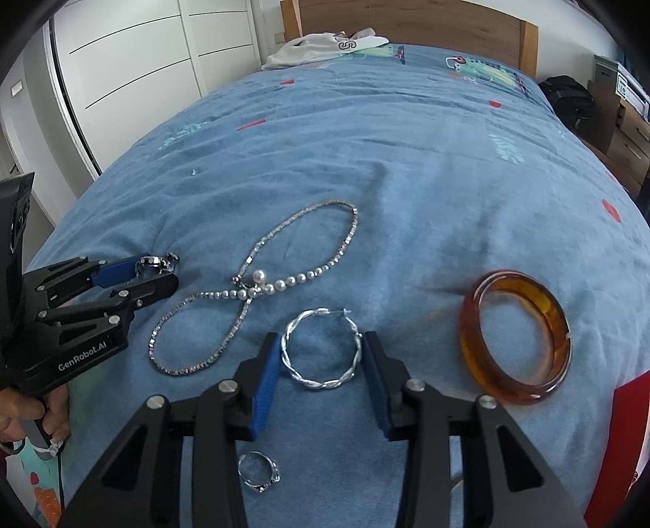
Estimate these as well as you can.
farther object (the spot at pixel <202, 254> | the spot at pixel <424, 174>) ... the spot at pixel <424, 174>
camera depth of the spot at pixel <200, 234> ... 168 millimeters
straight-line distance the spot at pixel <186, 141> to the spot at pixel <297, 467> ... 430 millimeters
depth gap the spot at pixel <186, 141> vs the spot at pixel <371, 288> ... 192 millimeters
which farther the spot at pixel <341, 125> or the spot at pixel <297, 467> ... the spot at pixel <341, 125>
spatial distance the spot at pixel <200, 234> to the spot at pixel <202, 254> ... 21 millimeters
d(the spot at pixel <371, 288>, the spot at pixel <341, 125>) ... 228 millimeters
